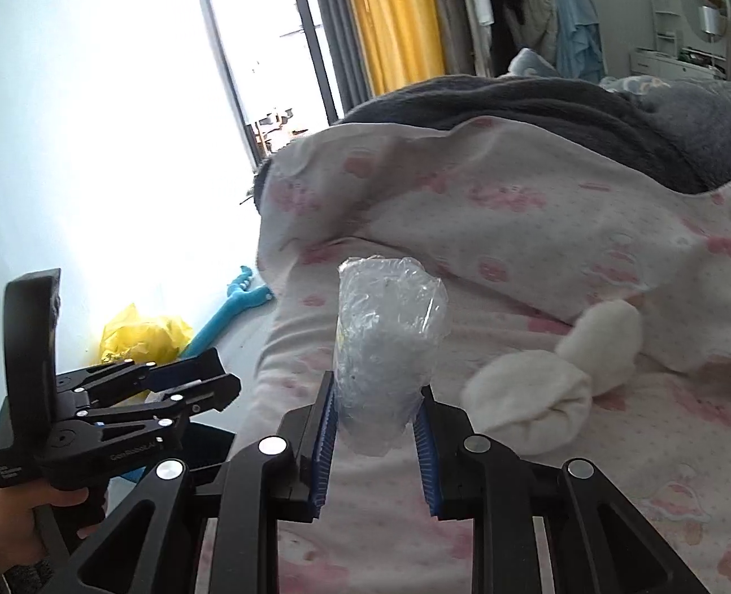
What is the distance between the camera and the surface at x=573, y=69?
That's 133.0 cm.
Can you tell if the surface at x=77, y=306 is closer to the camera than the surface at x=283, y=346? Return a boolean.
false
Check whether the surface at x=274, y=54 lies at a greater depth than the surface at x=134, y=364. Return a boolean.
true
Give the depth of the surface at x=441, y=421 relative to the camera.
Looks like 9.2 cm.
